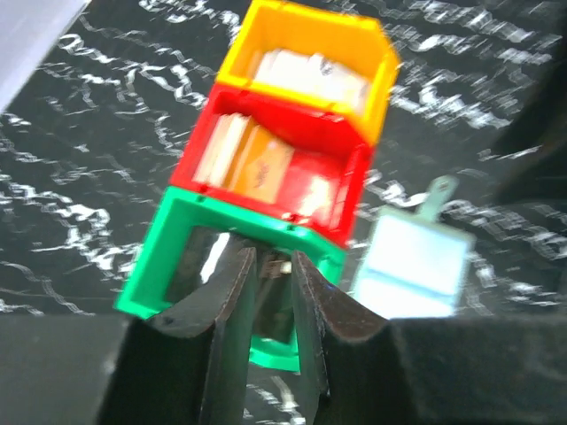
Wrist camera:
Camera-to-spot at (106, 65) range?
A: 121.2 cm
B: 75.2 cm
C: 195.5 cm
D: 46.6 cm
D
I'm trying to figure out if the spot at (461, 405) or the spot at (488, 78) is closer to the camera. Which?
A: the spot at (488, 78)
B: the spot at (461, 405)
B
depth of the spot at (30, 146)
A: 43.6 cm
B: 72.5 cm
A
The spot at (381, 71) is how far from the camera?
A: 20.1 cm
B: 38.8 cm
B
